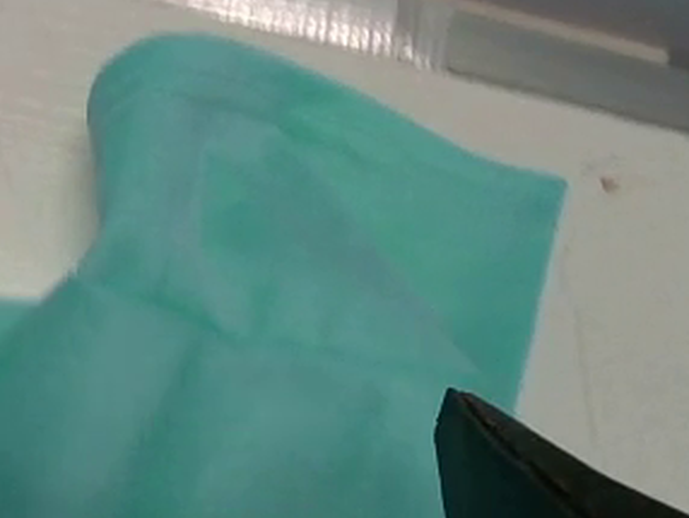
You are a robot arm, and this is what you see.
Q1. Tell me how far into the scene the surface at (x=593, y=152) sits, measured from the camera.
A1. 29 cm or so.

Q2. The surface at (x=678, y=326) — depth?
A2. Somewhere near 28 cm.

Q3. What depth would a depth sensor at the camera report for the surface at (x=562, y=162)?
A3. Looks like 28 cm.

